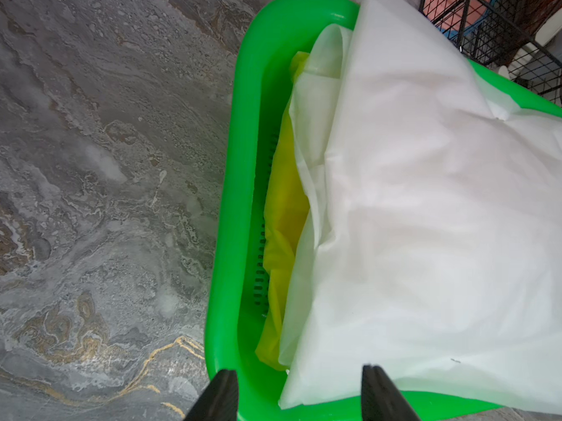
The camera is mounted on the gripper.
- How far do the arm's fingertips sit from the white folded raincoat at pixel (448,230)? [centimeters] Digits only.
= 11.9
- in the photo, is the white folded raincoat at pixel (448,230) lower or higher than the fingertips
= Higher.
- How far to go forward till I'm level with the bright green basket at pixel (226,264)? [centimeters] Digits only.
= 6.2
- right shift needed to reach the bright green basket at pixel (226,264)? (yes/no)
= No.
